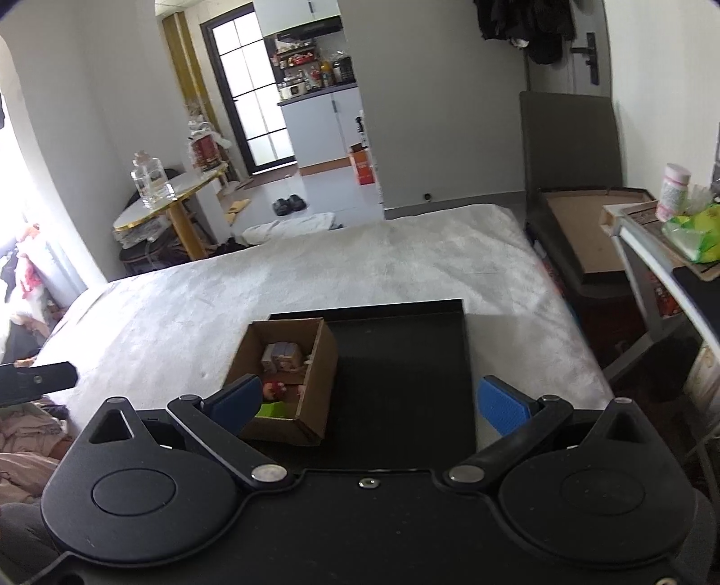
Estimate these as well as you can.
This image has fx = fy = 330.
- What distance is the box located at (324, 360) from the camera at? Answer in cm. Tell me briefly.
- Its depth is about 55 cm.
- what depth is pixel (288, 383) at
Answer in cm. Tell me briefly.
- 60 cm from the camera.
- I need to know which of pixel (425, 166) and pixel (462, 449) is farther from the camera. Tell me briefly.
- It's pixel (425, 166).
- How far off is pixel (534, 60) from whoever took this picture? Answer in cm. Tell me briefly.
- Somewhere near 112 cm.
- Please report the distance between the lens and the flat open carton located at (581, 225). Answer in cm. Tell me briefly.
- Estimated at 75 cm.
